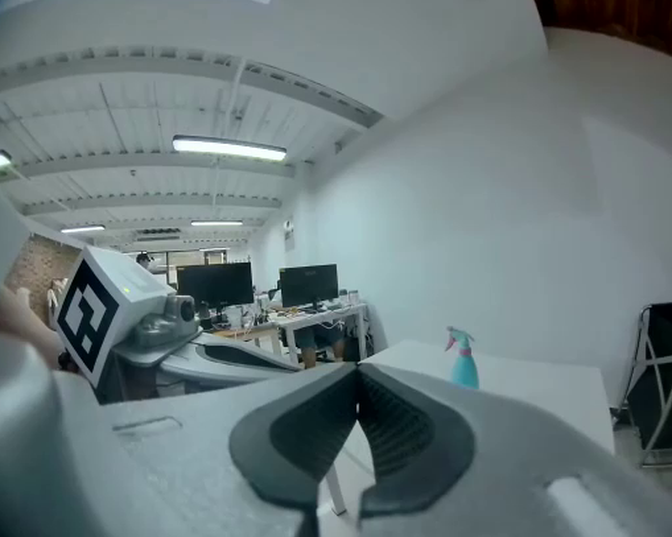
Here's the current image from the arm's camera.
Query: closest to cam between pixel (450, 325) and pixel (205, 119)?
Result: pixel (450, 325)
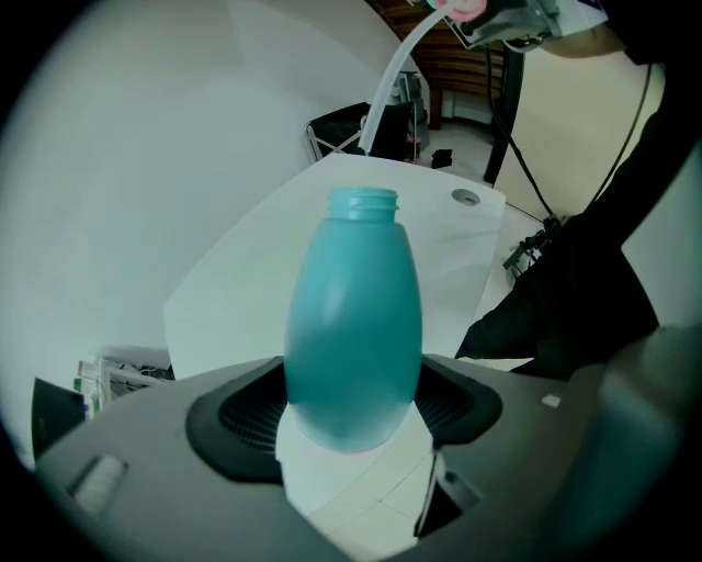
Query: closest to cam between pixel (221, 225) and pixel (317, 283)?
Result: pixel (317, 283)
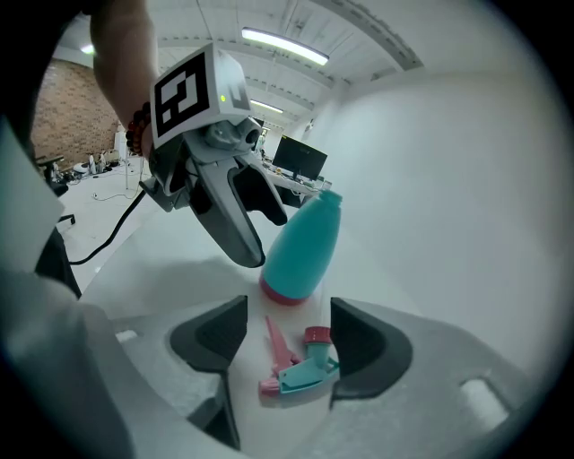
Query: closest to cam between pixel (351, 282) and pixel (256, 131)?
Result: pixel (256, 131)
